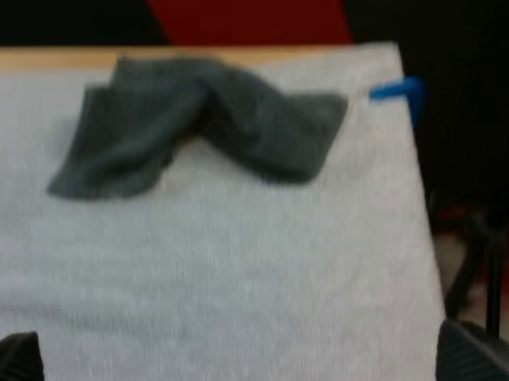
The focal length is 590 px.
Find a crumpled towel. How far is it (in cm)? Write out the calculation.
Position in the image: (191, 121)
Edge pixels: (77, 129), (340, 124)
Apparent size = √((340 − 77)² + (129 − 124)²) = 263 px
True size ≈ 25.4 cm
Distance = focal length × true size / apparent size = 590 × 25.4 / 263 = 57.0 cm
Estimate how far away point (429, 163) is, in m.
1.073
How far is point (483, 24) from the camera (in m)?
0.848
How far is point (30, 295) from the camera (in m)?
0.500
